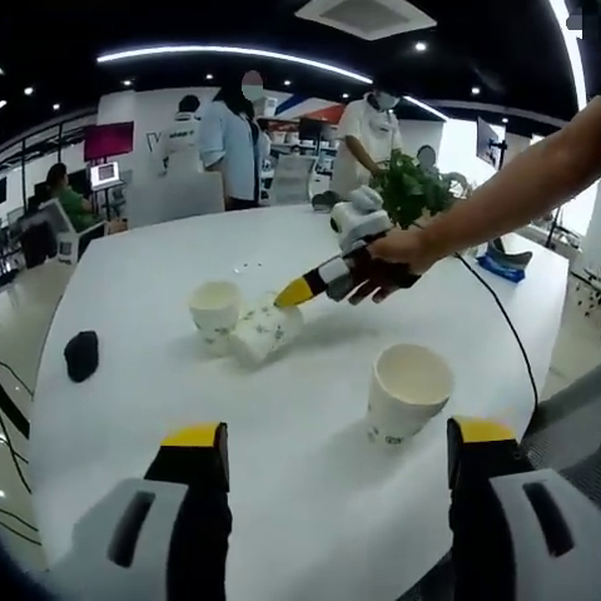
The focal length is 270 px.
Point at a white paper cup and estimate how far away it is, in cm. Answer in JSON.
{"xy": [268, 328], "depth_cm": 32.1}
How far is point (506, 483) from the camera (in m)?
0.05
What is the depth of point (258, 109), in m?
4.08
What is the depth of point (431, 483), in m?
0.21
